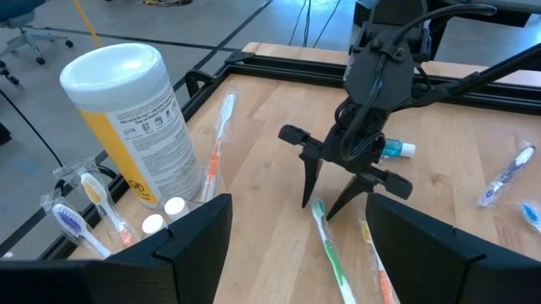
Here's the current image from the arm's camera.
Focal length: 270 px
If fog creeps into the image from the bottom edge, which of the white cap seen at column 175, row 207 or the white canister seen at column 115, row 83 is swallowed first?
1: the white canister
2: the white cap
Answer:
2: the white cap
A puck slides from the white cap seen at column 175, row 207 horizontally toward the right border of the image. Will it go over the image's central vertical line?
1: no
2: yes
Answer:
2: yes
